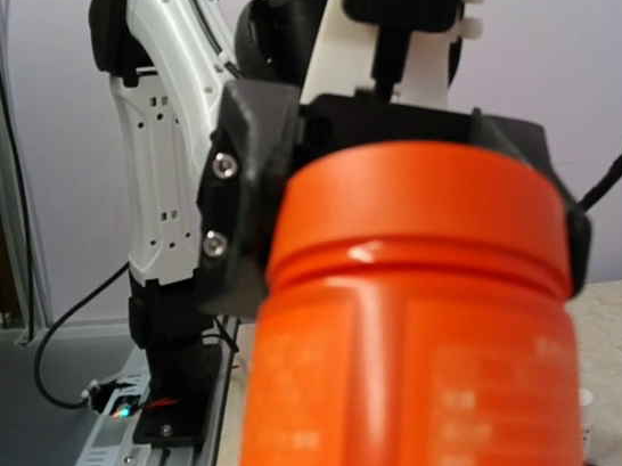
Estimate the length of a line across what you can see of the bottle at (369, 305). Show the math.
Actual span ≈ 4.3 cm
Edge pixels: (264, 305), (563, 305)
Span in pixels = 563 − 264 = 299 px
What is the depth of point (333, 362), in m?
0.068
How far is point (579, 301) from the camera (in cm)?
77.5
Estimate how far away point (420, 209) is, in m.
0.076
